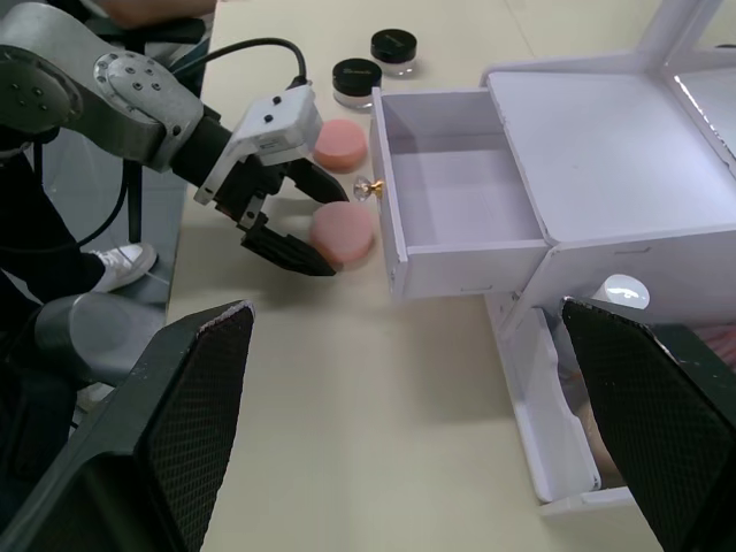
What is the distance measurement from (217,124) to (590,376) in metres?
0.303

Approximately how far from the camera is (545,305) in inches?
10.78

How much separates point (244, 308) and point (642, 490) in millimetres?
80

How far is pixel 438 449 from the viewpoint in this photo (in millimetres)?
313

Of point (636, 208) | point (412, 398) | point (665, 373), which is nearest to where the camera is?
point (665, 373)

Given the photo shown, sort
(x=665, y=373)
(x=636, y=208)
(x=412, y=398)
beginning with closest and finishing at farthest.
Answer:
(x=665, y=373) < (x=636, y=208) < (x=412, y=398)

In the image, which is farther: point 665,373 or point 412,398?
point 412,398

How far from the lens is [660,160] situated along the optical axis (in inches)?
10.94

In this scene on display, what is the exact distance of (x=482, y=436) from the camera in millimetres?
319

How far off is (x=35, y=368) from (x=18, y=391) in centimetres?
4.4

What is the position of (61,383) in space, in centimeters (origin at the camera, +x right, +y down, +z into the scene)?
(-28.8, 10.4, 41.8)

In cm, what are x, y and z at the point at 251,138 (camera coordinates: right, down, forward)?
(-7.5, -8.6, 28.7)

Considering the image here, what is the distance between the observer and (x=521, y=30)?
0.595 m

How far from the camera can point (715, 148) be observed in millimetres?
288

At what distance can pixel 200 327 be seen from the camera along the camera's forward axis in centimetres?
7.5

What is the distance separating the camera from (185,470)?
0.066 m

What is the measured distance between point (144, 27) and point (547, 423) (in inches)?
37.08

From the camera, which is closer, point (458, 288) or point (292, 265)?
point (458, 288)

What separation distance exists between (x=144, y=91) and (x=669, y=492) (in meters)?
0.322

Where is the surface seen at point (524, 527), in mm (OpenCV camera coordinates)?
(100, 163, 287)

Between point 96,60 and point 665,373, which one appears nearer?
point 665,373

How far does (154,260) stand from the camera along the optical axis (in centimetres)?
121.5
